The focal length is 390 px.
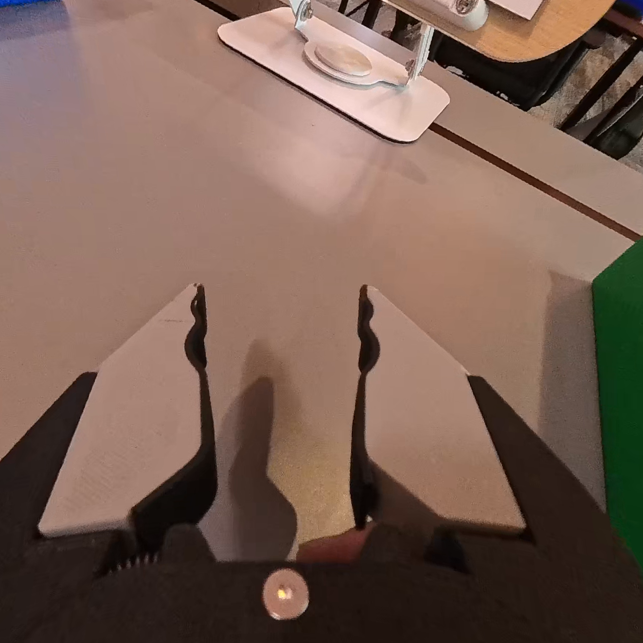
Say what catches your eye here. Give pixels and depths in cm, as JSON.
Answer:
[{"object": "bare grey table", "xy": [70, 186], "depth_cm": 21.6}, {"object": "white stand", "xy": [333, 70], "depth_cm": 39.5}]

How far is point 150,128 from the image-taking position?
26.8cm

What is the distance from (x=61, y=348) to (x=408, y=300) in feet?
0.64

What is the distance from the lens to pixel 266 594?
49 mm

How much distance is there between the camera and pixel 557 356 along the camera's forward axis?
0.27 meters

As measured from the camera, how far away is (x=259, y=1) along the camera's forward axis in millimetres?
465

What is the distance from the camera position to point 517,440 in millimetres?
80

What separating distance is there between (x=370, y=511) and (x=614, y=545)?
0.121 feet

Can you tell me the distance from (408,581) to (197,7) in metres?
0.53

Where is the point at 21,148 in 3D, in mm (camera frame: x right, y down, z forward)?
(-182, -104, 219)

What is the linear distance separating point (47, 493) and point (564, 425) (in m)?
0.26

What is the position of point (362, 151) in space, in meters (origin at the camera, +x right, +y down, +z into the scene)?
(0.031, -0.144, 0.341)

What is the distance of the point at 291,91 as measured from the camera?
0.36m

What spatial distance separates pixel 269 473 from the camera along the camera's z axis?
16.5 centimetres

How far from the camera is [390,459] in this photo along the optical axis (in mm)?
73
